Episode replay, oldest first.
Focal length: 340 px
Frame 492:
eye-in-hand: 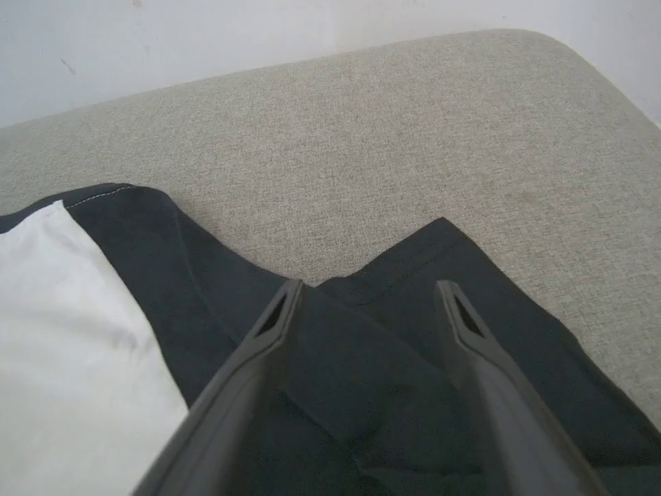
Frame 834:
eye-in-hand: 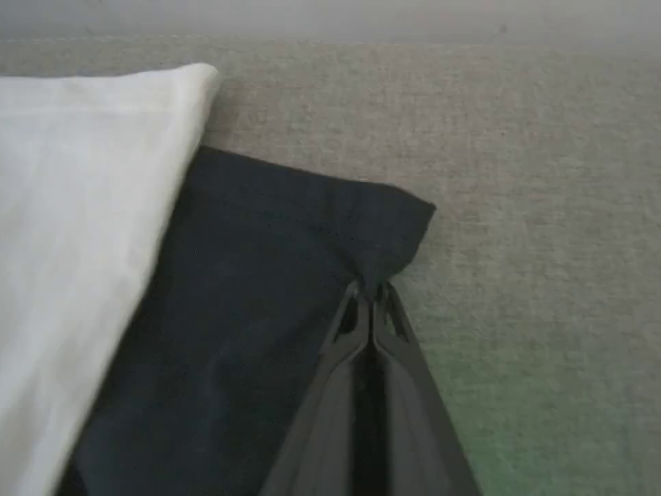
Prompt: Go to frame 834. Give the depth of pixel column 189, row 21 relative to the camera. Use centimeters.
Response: around 26 centimeters

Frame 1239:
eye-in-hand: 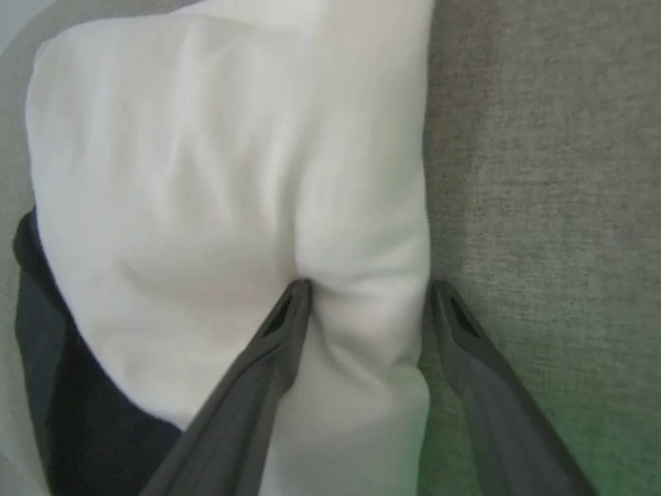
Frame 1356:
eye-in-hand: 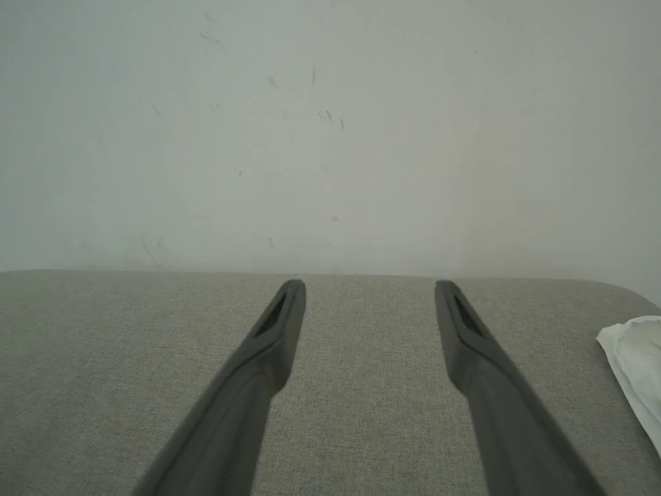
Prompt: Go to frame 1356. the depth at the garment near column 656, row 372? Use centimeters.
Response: around 23 centimeters

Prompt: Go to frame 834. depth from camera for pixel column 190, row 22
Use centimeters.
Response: around 26 centimeters

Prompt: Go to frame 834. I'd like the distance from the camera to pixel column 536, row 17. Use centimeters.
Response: around 22 centimeters

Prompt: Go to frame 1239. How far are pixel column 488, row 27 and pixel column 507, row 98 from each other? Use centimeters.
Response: around 3 centimeters

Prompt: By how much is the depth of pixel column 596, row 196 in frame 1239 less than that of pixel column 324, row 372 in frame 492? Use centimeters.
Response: 6 centimeters

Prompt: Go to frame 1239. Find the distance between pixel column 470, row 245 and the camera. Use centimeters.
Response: around 10 centimeters

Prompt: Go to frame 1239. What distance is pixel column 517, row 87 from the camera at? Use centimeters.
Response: around 10 centimeters

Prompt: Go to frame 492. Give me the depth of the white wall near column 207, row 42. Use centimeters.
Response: around 45 centimeters

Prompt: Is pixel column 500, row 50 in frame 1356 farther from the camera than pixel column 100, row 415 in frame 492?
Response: yes

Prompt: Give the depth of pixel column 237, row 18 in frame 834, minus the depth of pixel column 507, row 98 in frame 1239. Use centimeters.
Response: 15 centimeters

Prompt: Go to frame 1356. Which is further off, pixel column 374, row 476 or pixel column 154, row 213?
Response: pixel column 154, row 213

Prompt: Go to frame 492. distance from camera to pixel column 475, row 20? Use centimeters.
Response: around 43 centimeters

